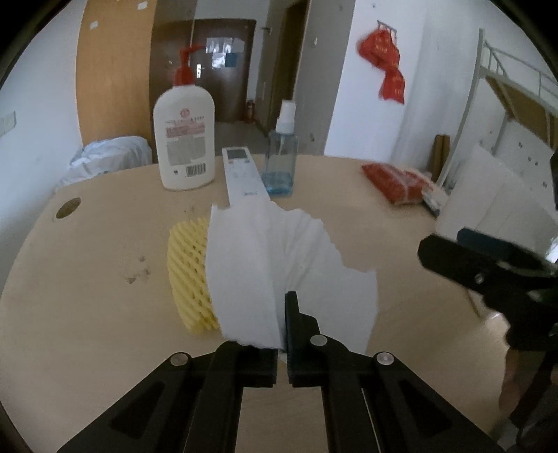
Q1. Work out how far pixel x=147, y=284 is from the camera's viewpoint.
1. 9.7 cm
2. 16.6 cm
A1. 2.

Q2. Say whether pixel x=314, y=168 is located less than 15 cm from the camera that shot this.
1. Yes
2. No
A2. 2.

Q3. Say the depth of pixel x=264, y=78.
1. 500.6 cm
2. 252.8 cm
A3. 2.

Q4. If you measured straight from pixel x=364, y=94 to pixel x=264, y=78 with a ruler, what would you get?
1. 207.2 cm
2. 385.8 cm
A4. 1.

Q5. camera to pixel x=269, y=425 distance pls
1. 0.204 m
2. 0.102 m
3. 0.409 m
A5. 2.

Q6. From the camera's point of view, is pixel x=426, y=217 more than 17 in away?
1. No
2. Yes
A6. 1.

